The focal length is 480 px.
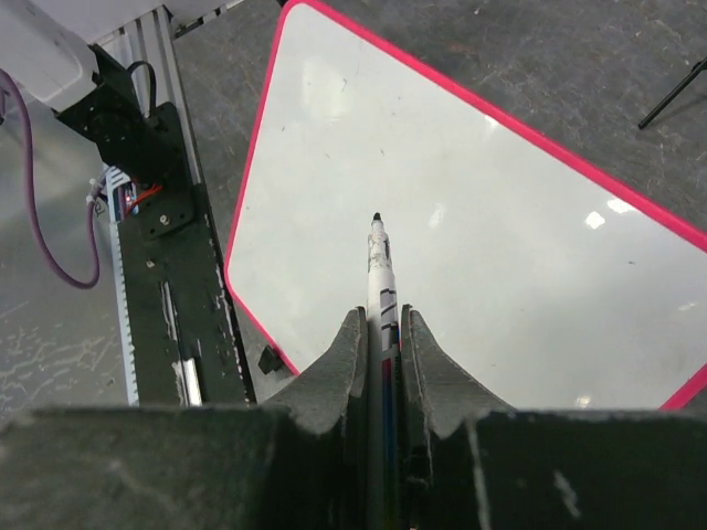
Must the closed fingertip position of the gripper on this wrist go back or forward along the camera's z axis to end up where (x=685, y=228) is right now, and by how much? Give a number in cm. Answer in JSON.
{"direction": "forward", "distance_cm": 4.1}

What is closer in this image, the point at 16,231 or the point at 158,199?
the point at 158,199

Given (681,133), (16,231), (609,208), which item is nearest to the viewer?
(609,208)

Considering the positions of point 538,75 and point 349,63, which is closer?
point 349,63

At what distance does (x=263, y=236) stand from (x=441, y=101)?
0.211 metres

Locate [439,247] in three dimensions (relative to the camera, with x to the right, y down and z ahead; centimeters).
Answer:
(5.3, -1.1, 29.1)

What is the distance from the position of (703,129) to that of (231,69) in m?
0.554

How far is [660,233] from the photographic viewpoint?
198 mm

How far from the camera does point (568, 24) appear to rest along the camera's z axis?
49.7 cm

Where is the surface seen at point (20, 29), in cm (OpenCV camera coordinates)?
(-27.3, -19.5, 41.7)

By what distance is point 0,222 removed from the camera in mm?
679

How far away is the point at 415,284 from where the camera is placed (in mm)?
309

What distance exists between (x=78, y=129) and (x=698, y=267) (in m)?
0.532

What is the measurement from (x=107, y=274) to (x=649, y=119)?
59.7cm

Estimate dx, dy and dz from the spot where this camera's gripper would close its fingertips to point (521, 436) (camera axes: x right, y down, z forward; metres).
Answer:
(0.000, -0.005, -0.117)

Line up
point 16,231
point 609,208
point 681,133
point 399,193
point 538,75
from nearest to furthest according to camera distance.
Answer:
point 609,208 → point 399,193 → point 681,133 → point 538,75 → point 16,231

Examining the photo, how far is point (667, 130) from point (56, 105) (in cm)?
56.9

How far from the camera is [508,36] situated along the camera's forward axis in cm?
51.7

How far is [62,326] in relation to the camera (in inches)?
22.45

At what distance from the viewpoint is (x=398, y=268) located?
31.8cm

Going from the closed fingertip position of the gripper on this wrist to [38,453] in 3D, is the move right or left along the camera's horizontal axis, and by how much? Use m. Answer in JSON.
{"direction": "left", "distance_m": 0.033}

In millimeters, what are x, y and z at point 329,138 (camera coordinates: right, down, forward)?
(-16, -89, 339)

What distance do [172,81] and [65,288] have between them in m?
0.308

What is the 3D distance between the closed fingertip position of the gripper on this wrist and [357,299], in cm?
20.3

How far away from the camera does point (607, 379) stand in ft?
0.746

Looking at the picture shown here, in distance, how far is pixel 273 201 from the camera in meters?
0.401
